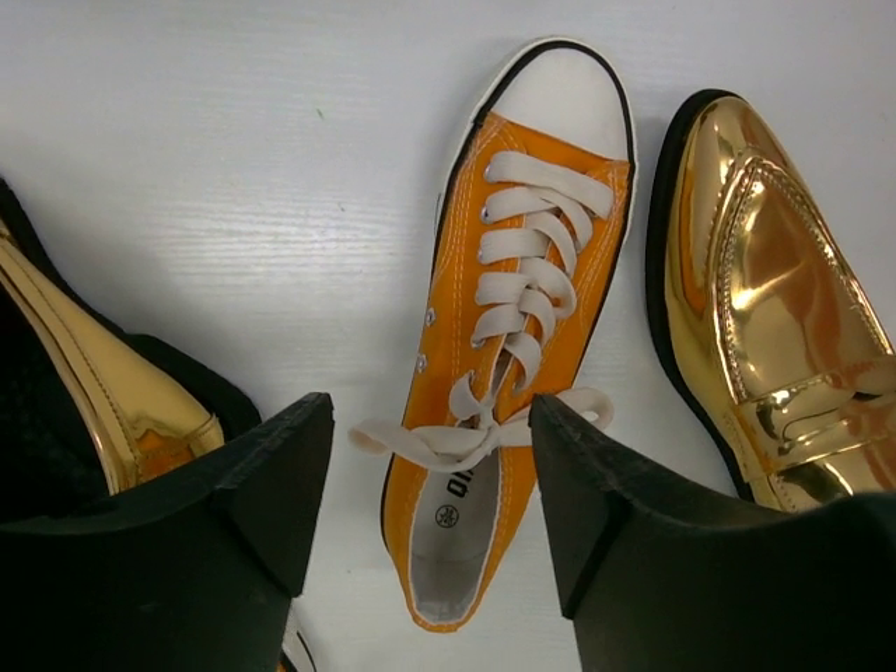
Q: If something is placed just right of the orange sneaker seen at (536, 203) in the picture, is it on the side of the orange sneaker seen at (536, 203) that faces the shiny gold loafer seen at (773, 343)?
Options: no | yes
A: yes
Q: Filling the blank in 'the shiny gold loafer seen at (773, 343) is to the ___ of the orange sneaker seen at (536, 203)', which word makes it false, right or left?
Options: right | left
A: left
